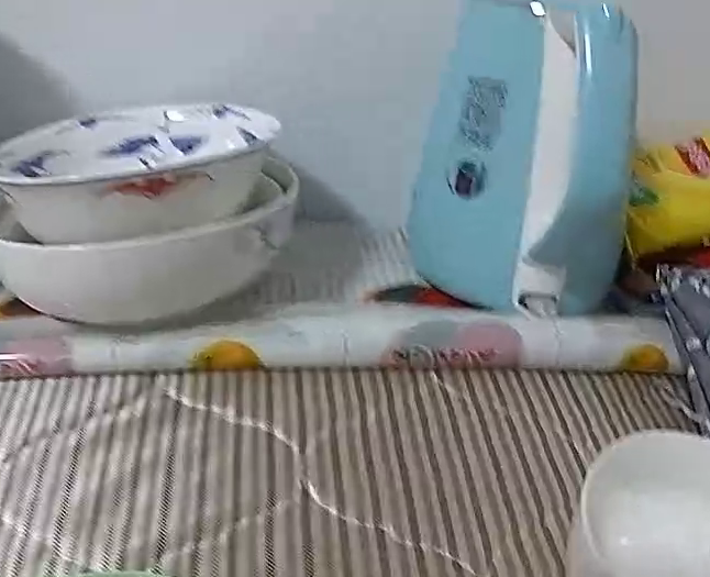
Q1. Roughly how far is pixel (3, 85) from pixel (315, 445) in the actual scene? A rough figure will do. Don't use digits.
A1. Three hundred fifty-six millimetres.

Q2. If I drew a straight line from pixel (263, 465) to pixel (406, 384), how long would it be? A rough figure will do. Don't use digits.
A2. Ninety-eight millimetres.

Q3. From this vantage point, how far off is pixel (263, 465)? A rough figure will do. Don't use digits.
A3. Three hundred five millimetres.

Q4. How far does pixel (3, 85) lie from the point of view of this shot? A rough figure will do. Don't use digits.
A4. Four hundred forty-one millimetres.

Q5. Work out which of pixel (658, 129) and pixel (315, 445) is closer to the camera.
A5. Pixel (315, 445).

